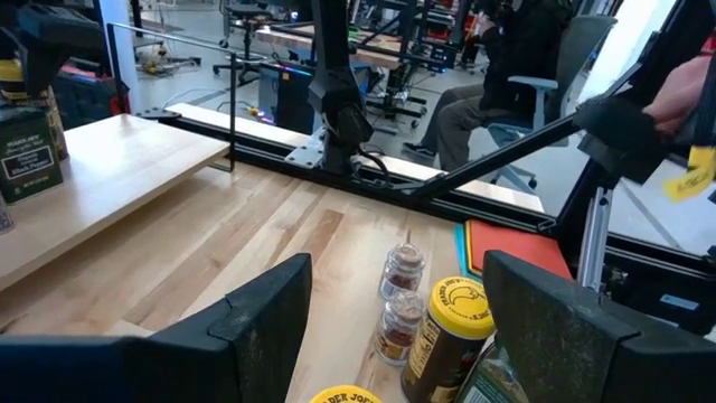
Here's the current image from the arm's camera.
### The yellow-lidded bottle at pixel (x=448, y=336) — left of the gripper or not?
No.

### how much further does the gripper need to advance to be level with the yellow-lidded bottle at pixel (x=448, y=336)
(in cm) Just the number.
10.7

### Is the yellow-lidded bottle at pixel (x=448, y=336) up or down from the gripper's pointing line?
down

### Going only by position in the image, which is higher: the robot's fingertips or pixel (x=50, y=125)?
Pixel (x=50, y=125).

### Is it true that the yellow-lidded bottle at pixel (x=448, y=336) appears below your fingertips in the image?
Yes.

